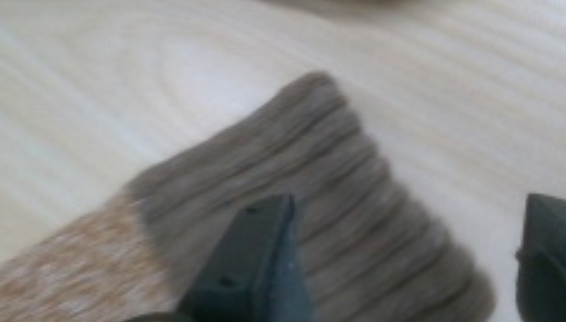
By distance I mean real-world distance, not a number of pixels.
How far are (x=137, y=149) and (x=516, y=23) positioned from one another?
12.5 centimetres

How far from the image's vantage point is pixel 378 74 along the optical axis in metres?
0.170

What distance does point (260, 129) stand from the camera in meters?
0.168

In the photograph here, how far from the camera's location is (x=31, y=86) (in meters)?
0.194

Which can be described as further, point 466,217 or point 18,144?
point 18,144

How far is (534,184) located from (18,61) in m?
0.171

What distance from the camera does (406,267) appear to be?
0.465 ft

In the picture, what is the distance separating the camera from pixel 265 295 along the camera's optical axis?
7.6 centimetres

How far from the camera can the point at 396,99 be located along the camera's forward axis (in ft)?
0.542

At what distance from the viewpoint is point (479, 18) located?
0.171 m

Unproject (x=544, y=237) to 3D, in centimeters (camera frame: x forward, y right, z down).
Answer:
(8.6, 4.4, 1.3)

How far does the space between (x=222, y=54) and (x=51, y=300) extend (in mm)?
90

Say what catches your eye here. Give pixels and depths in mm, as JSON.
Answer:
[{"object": "ribbed cuff", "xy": [355, 237], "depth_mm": 146}]

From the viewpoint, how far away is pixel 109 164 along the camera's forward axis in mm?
176

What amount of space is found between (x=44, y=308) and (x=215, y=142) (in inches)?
2.65

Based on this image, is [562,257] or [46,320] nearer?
[562,257]

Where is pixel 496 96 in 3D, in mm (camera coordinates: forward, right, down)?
(159, 64, -19)
